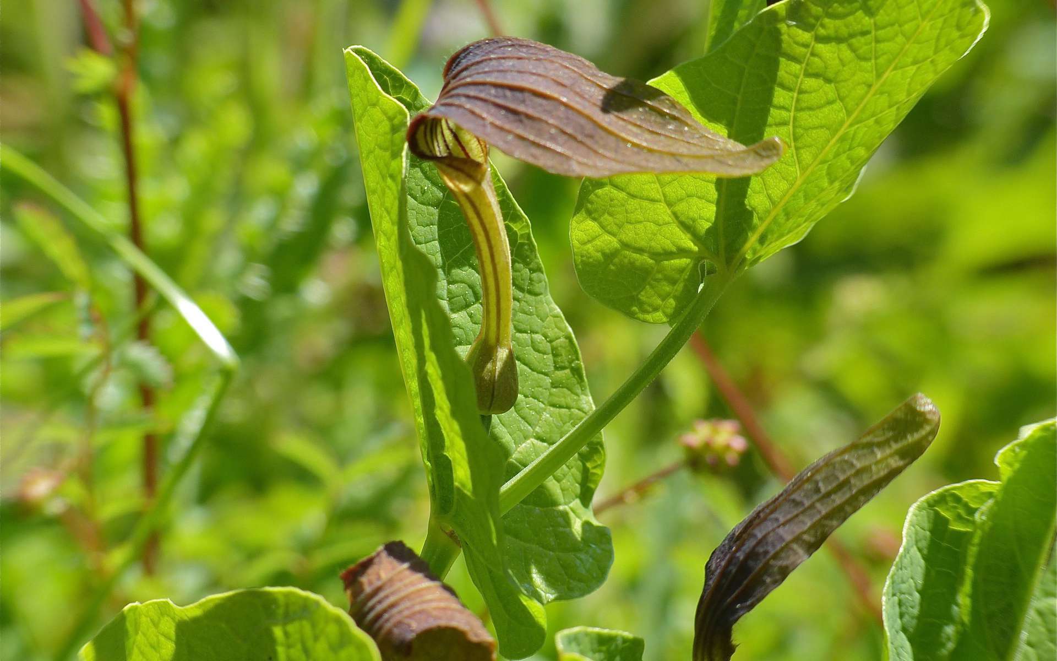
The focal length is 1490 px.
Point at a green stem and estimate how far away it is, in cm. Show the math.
Location: (615, 399)
Endpoints: (501, 511), (729, 276)
Span in the image = √((729 - 501)² + (511 - 276)²) = 327 px
Physical span ≈ 2.7 cm
Depth = focal length × physical span / span in the image = 1490 × 2.7 / 327 = 12.3 cm
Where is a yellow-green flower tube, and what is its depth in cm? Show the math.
Location: (489, 248)
Endpoints: (450, 123), (510, 406)
Span in the image = √((510 - 450)² + (406 - 123)²) = 289 px
Physical span ≈ 2.4 cm
Depth = focal length × physical span / span in the image = 1490 × 2.4 / 289 = 12.4 cm
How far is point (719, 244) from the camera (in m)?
0.128
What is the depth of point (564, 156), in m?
0.108
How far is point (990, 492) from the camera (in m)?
0.127
